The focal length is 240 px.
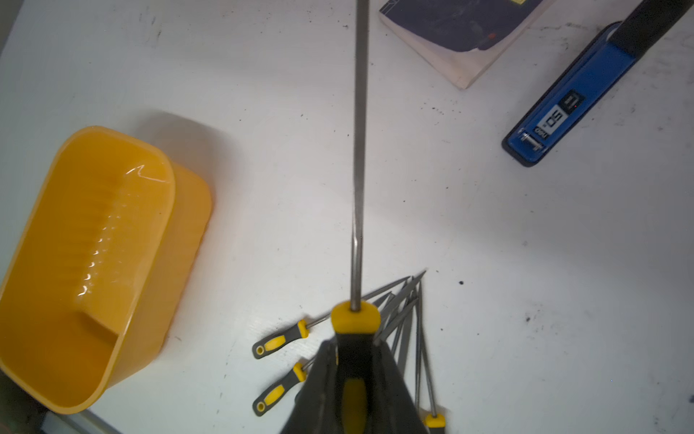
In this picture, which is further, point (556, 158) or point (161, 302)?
point (161, 302)

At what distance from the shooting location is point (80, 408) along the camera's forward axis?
22.3cm

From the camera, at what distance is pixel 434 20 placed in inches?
10.48

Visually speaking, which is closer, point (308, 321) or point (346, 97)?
point (308, 321)

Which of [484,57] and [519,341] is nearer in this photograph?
[519,341]

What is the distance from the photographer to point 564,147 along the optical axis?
9.21 inches

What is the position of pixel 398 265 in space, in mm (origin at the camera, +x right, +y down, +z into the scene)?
(52, 47, 248)

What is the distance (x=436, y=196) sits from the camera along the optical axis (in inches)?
9.82

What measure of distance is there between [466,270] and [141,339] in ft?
1.10

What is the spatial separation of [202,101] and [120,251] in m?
0.21

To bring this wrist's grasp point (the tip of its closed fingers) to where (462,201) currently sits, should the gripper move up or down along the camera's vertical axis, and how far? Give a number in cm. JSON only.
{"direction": "up", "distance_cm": 6.4}

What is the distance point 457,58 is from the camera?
0.26 m

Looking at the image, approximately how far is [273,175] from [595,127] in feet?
1.08

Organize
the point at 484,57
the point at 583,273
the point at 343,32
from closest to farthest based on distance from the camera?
1. the point at 583,273
2. the point at 484,57
3. the point at 343,32

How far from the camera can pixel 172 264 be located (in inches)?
10.04

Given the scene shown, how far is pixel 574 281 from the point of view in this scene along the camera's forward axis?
0.22 m

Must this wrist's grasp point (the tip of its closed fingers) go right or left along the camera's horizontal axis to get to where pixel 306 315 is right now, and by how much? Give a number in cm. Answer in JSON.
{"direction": "left", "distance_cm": 4.5}

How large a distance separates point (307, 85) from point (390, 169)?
0.14 metres

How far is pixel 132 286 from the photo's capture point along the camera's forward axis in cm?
29.9

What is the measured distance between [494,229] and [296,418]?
9.26 inches

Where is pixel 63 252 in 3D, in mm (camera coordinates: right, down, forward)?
(-342, 41, 291)

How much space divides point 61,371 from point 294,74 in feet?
1.34

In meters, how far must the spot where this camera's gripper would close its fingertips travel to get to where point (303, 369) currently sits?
0.18

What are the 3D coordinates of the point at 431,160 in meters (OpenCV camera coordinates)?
(0.088, -0.053, 0.254)

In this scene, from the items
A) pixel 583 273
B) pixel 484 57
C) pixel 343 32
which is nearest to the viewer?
pixel 583 273

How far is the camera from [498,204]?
238 millimetres

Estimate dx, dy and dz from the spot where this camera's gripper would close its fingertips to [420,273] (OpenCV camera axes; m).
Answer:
(0.071, 0.003, 0.145)
